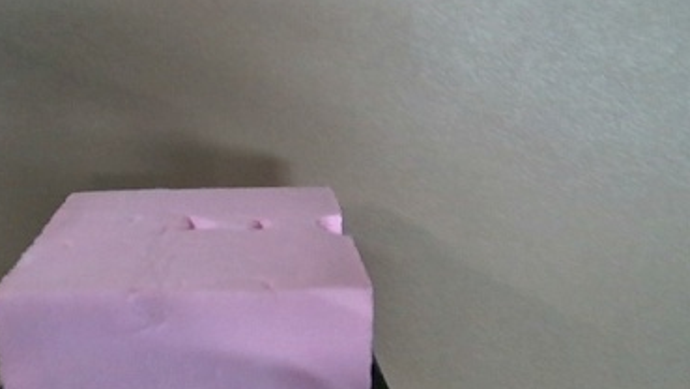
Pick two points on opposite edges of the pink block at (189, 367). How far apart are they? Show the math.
True size ≈ 5.9 cm
Opposite edges: (0, 367), (369, 367)
Size in pixels = 369 − 0 = 369 px
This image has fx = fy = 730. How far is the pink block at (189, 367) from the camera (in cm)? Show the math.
Depth = focal length × true size ÷ size in pixels = 730 × 5.9 ÷ 369 = 11.7 cm
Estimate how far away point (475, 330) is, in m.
0.20
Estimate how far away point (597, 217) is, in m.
0.19
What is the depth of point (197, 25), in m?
0.20
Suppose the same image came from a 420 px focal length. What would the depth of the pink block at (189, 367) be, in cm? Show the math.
Depth = focal length × true size ÷ size in pixels = 420 × 5.9 ÷ 369 = 6.7 cm
